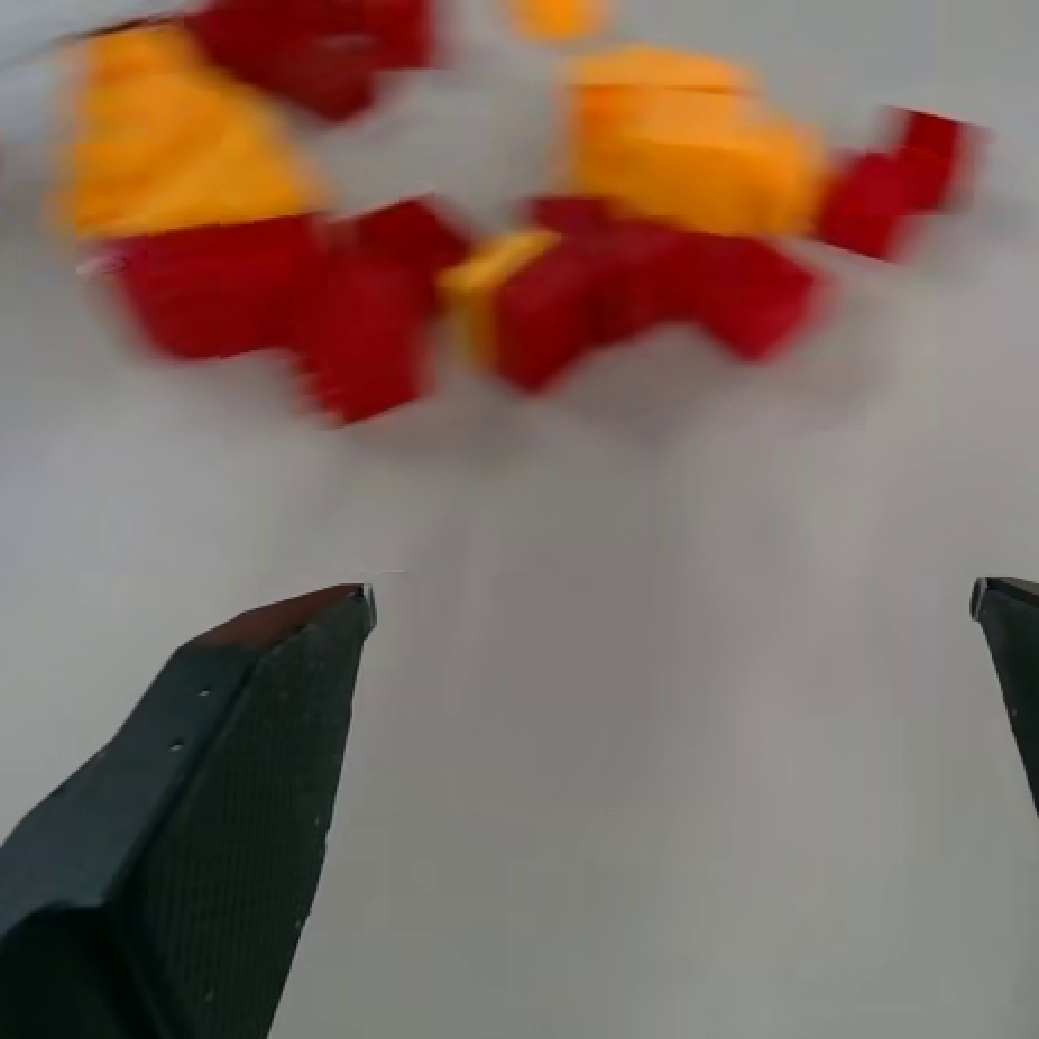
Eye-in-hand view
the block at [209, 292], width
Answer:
4.6 cm
